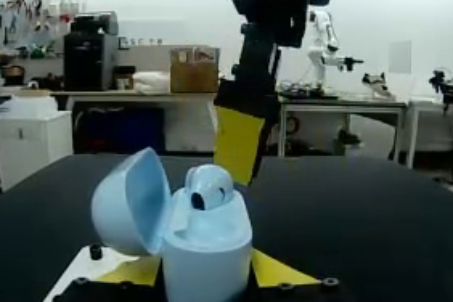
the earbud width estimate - 1.5cm.
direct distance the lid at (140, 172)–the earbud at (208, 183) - 2.1cm.
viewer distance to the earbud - 10.4cm.
